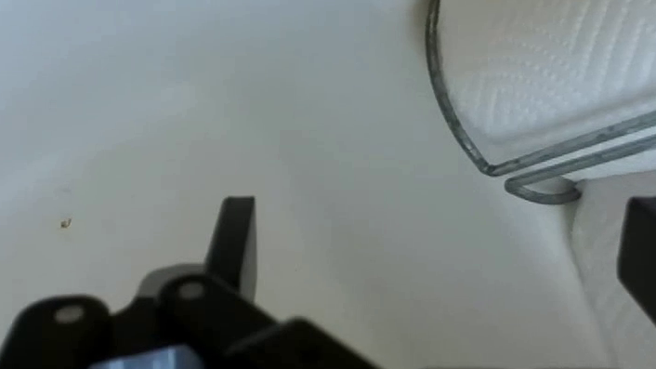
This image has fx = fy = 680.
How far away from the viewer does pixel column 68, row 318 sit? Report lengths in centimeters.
approximately 10.5 cm

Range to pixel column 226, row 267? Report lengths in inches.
approximately 5.0 in

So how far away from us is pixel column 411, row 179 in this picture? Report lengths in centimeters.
approximately 37.0 cm

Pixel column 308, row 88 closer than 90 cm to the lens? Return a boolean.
true

